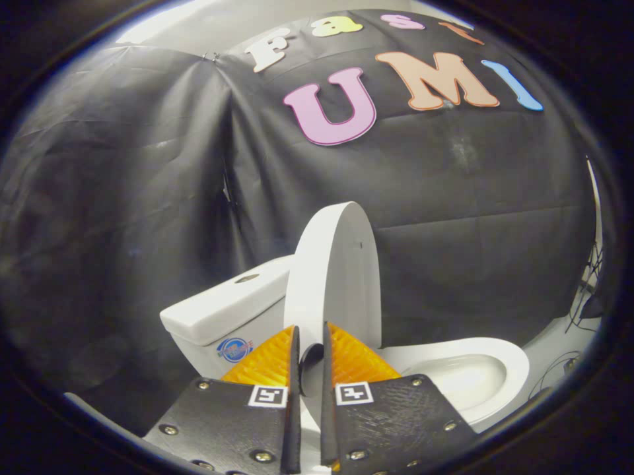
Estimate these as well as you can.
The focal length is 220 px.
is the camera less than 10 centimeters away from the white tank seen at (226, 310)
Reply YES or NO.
NO
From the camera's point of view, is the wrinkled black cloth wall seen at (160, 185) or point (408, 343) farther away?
point (408, 343)
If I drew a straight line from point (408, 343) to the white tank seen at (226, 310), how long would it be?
75.1 centimeters
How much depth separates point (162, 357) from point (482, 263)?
11.7 centimeters
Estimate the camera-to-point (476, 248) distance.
53.1 centimeters
